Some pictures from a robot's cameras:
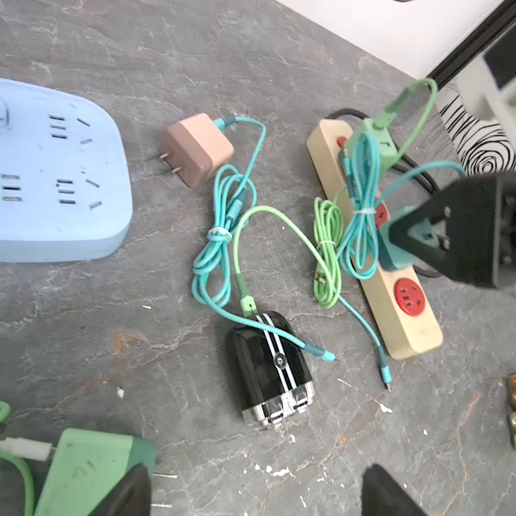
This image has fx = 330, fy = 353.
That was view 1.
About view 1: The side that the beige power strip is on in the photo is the right.
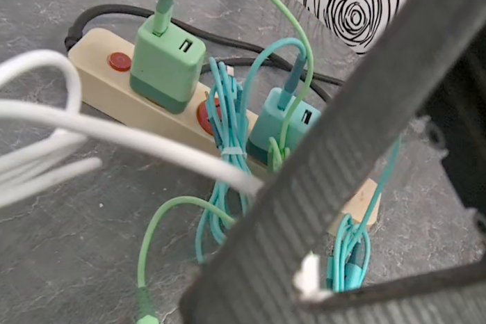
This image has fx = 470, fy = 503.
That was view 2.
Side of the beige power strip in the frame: left.
